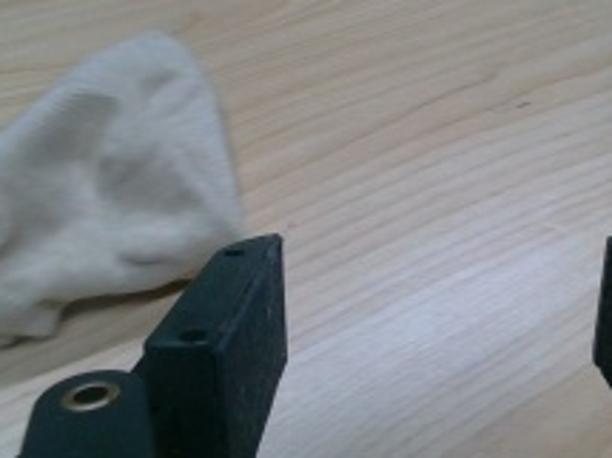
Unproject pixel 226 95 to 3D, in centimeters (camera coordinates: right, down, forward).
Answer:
(-2.9, -5.1, 24.3)

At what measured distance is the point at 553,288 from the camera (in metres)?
0.182

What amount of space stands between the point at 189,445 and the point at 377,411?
9.6 centimetres

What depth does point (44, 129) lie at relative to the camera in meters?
0.165

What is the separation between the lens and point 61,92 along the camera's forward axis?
16.8 centimetres

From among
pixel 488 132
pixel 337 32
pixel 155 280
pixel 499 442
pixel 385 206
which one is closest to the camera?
pixel 499 442

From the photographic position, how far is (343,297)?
18.2 cm

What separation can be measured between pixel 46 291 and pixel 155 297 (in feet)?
0.099

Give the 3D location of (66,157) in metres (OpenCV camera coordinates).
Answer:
(-0.061, -0.018, 0.169)

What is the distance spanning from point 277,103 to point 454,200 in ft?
0.259

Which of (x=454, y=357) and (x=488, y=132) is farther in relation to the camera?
(x=488, y=132)

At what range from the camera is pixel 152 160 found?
16.9 centimetres

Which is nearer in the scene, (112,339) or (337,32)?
(112,339)

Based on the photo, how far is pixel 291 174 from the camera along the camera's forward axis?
215 millimetres

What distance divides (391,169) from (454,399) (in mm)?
87

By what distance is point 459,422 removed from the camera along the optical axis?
15.6 cm

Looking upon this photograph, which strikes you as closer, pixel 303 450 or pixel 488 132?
pixel 303 450

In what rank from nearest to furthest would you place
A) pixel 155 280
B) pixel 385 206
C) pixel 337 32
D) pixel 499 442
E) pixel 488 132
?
1. pixel 499 442
2. pixel 155 280
3. pixel 385 206
4. pixel 488 132
5. pixel 337 32

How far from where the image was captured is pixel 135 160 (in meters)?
0.169

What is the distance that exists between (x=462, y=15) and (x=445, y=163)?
0.325 feet

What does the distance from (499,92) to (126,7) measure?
0.543ft

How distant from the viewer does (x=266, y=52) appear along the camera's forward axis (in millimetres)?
261

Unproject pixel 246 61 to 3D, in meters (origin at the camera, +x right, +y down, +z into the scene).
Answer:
(-0.023, -0.068, 0.257)
